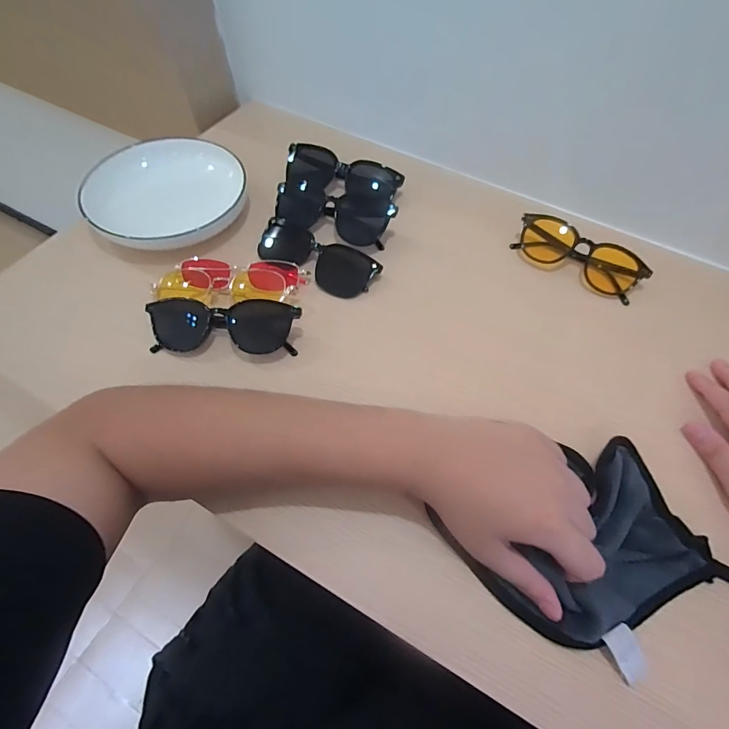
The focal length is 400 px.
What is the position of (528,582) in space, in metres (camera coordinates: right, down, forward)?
(0.113, 0.150, 0.262)

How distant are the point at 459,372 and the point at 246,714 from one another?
1.308 feet

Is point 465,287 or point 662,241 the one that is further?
point 662,241

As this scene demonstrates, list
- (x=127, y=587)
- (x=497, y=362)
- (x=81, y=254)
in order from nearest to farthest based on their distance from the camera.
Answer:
(x=497, y=362)
(x=81, y=254)
(x=127, y=587)

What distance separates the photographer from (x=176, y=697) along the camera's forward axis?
0.42 m

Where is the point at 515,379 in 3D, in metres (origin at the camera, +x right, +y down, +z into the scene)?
(0.154, 0.017, 0.399)

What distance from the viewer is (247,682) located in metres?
0.40

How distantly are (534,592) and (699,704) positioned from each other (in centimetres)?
12.9

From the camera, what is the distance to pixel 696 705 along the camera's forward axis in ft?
0.81

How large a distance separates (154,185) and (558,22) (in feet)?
1.79

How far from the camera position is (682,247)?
21.43 inches

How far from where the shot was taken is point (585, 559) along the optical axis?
0.801 feet

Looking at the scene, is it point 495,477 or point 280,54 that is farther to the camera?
point 280,54

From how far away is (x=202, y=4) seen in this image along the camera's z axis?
1.786ft

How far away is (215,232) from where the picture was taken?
1.462ft

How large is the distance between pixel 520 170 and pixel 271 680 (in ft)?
2.42

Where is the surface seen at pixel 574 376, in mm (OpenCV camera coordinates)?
(214, 14, 397)

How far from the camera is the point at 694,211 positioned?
20.95 inches

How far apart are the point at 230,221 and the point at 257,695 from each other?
49.6cm

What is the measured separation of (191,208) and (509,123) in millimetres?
462

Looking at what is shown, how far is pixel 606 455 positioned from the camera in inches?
12.17

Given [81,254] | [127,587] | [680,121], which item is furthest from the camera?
[127,587]
